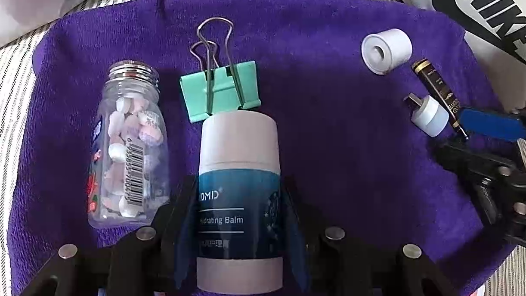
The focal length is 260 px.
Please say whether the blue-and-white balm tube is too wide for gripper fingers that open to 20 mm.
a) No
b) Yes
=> b)
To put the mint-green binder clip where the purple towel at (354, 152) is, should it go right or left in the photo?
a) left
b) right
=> b)
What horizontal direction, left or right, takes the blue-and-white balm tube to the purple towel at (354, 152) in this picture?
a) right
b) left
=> a)
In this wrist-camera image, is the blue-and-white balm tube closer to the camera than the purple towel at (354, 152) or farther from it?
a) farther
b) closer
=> b)
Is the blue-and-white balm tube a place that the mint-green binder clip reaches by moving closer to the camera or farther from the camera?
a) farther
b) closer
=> b)
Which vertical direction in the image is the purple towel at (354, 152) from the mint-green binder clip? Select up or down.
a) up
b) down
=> b)
